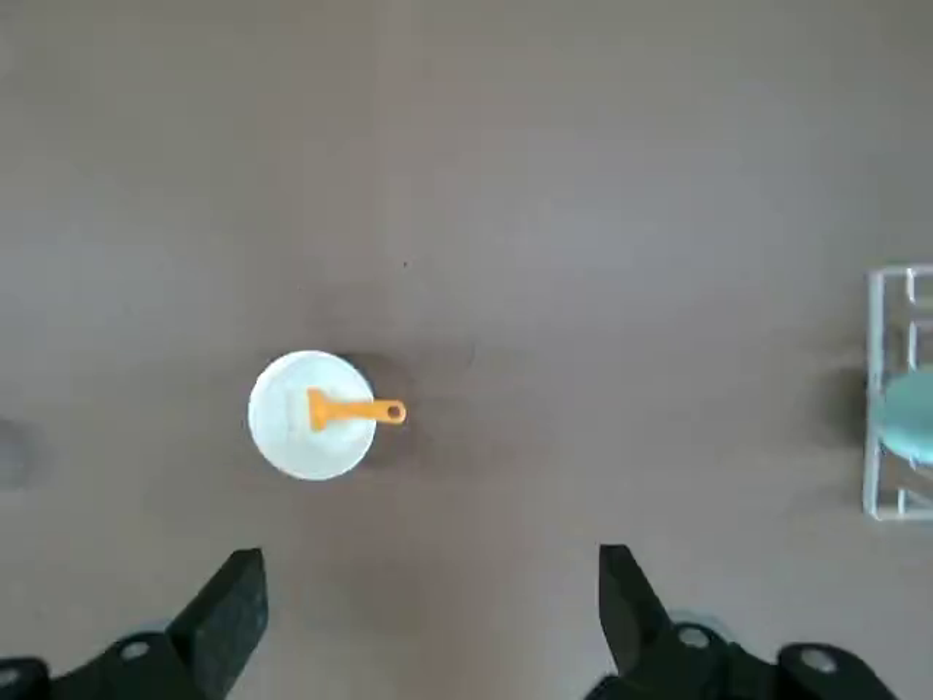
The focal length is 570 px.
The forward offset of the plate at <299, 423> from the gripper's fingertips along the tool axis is 39.1 centimetres.
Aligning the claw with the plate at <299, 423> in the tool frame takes 15.8 centimetres to the left and 6.1 centimetres down.
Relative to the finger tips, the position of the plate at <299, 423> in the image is higher.
